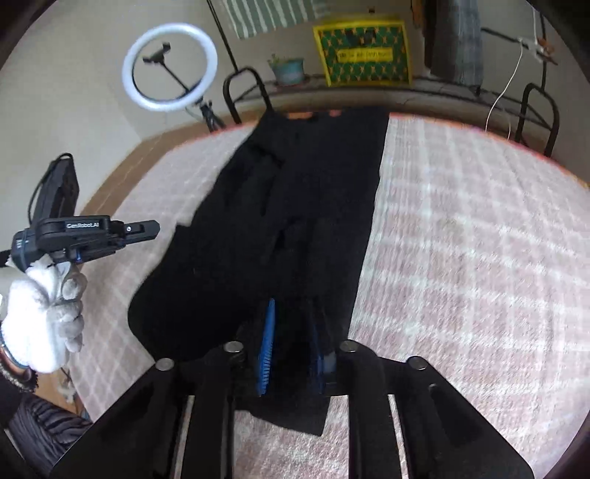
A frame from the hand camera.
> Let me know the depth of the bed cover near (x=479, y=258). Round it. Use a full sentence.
The camera sees the bed cover near (x=479, y=258) at a depth of 6 inches.
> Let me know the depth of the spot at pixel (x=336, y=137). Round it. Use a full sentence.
The camera sees the spot at pixel (x=336, y=137) at a depth of 12 inches.
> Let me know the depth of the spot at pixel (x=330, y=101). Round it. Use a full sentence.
The camera sees the spot at pixel (x=330, y=101) at a depth of 40 inches.
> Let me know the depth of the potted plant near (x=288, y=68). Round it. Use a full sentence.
The camera sees the potted plant near (x=288, y=68) at a depth of 29 inches.
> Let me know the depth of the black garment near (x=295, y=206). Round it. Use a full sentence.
The camera sees the black garment near (x=295, y=206) at a depth of 9 inches.
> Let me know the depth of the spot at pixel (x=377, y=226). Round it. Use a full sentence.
The camera sees the spot at pixel (x=377, y=226) at a depth of 8 inches.
